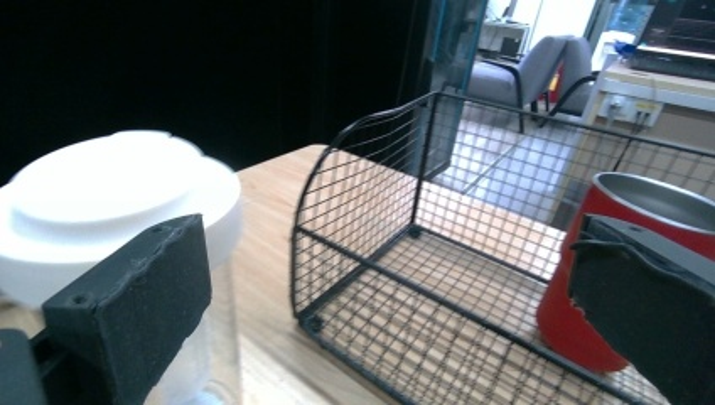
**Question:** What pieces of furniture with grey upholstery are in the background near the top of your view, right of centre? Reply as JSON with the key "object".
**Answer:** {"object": "chairs"}

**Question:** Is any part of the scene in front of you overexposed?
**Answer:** Yes, the white lid on the left is so bright that much of its surface detail is washed out.

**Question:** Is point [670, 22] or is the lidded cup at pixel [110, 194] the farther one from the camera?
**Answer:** Point [670, 22].

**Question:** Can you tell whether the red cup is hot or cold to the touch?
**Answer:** No, I can't tell its temperature from a photo.

